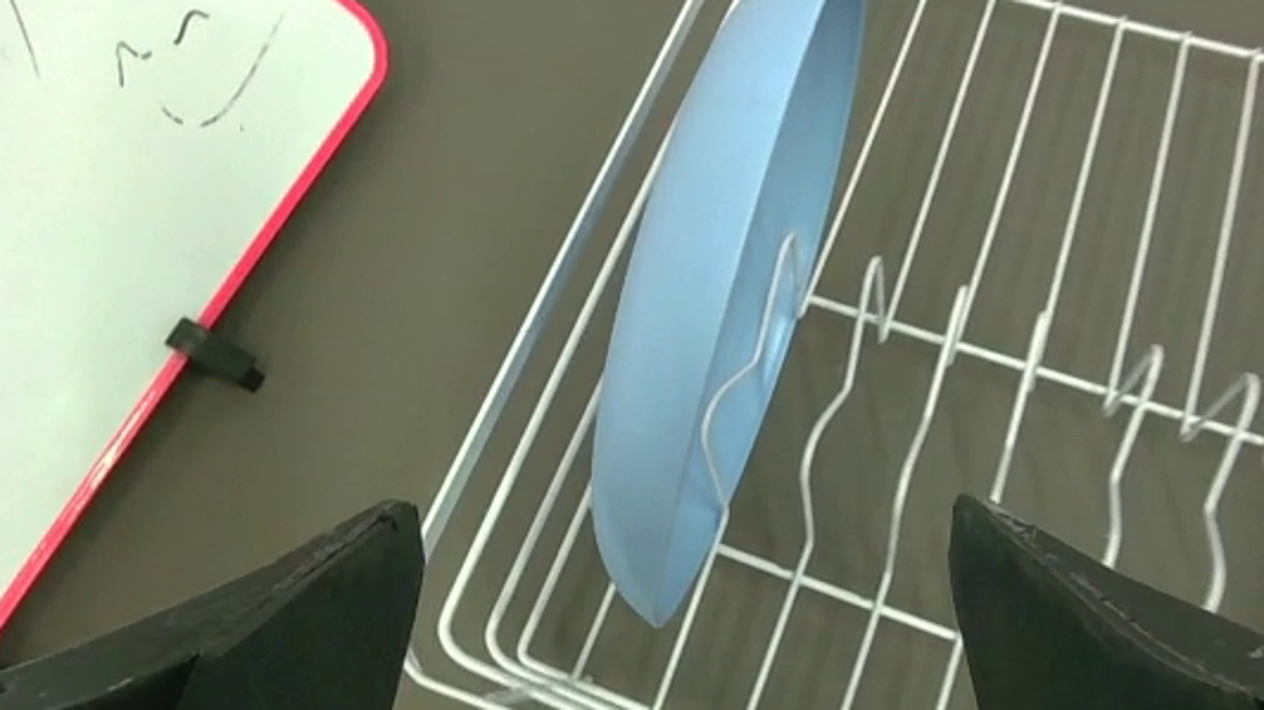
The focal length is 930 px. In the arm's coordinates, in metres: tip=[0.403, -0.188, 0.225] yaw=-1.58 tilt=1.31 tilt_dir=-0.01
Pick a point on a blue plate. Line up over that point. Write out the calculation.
Blue plate: at (744, 181)
Going straight down, the gripper lands at: (685, 698)
Error right in the picture: about 0.012 m
Error up in the picture: about 0.075 m
Picture right, in the arm's axes = (cos(yaw), sin(yaw)) = (cos(-1.58), sin(-1.58)) = (-0.009, -1.000)
Picture up, in the arm's axes = (-sin(yaw), cos(yaw)) = (1.000, -0.009)
Move = error right * picture right + error up * picture up = 0.012 * (-0.009, -1.000) + 0.075 * (1.000, -0.009) = (0.075, -0.013) m
Goal = tip + move = (0.403, -0.188) + (0.075, -0.013) = (0.478, -0.201) m
Length of the move = sqrt(0.075^2 + (-0.013)^2) = 0.076 m
Lined up before the move (within 0.02 m)? 0.076 >= 0.02, so no
